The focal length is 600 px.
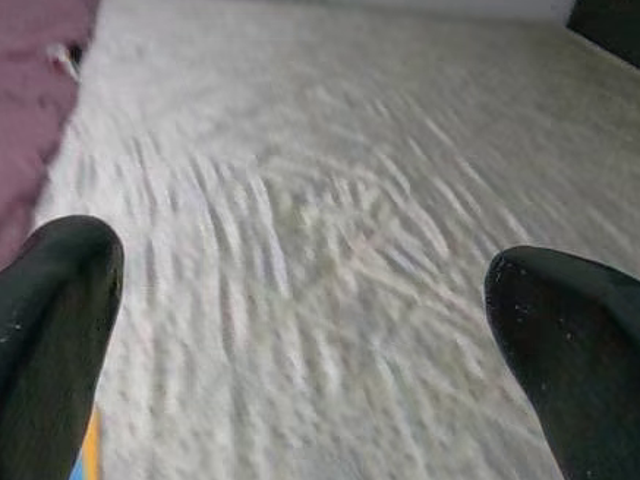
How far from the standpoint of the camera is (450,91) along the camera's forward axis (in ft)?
3.684

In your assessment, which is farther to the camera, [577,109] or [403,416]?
[577,109]

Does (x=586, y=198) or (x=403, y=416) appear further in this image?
(x=586, y=198)

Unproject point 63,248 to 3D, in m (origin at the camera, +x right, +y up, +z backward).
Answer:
(-0.037, -0.001, -0.083)

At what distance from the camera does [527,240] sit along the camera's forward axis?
29.56 inches

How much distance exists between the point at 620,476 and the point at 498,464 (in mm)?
443

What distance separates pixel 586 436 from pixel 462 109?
1040 millimetres

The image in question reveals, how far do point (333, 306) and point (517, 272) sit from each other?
19.64 inches

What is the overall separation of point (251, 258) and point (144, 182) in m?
0.178

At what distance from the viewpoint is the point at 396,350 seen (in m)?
0.558

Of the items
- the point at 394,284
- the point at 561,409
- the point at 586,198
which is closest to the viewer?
the point at 561,409

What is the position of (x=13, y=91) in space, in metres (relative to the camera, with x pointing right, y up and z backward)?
(-0.419, 0.203, -0.776)

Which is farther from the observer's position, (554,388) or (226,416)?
(226,416)

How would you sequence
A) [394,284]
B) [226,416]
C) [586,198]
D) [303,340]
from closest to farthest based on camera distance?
[226,416] < [303,340] < [394,284] < [586,198]

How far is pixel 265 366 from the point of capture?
51.4 cm

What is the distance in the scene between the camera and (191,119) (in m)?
0.848

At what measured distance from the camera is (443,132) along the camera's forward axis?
966 mm

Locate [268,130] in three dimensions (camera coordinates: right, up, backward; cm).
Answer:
(-7.6, 15.9, -86.2)

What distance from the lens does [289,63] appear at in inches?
42.99

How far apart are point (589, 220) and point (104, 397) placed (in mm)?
662

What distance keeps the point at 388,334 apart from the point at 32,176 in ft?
1.393

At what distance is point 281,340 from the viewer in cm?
54.1

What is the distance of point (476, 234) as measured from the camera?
74.0 centimetres
